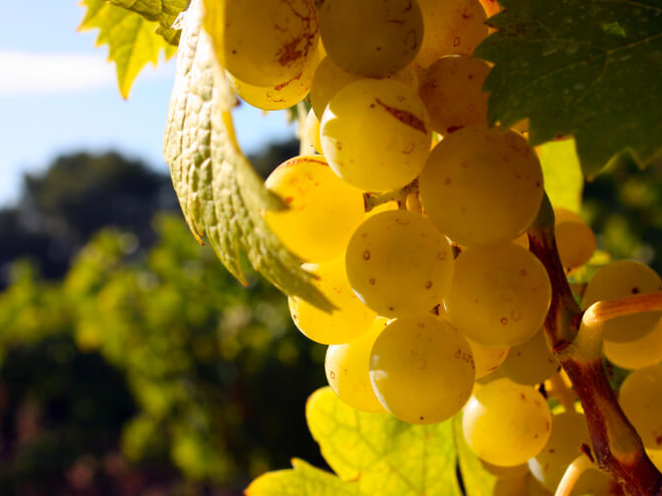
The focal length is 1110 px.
Prompt: please estimate depth for the grape leaf at (369, 473)
1. 108cm
2. 33cm
3. 60cm
4. 19cm
Response: 4

